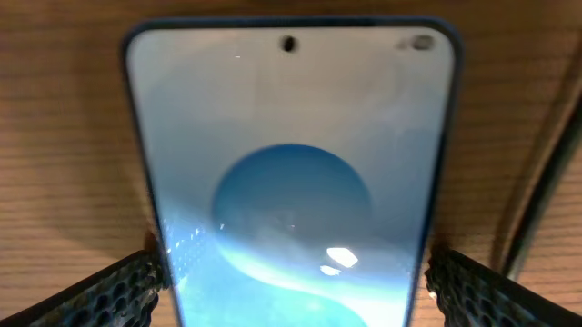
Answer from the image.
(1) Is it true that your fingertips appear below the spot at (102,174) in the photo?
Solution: yes
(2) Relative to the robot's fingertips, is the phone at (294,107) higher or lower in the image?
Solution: higher
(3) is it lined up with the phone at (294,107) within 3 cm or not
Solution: no
